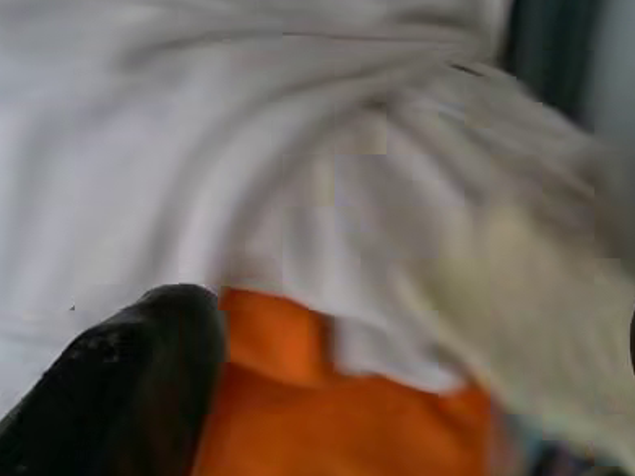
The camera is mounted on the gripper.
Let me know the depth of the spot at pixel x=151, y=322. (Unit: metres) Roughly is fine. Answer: 0.08 m.
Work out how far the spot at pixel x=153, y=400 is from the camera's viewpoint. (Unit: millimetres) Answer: 75 mm.
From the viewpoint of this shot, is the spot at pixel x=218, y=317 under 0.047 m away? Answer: No.
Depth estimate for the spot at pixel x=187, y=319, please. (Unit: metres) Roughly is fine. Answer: 0.09 m.
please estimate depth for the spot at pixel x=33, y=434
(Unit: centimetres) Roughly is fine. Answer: 7 cm.
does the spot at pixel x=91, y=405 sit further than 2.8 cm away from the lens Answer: Yes.
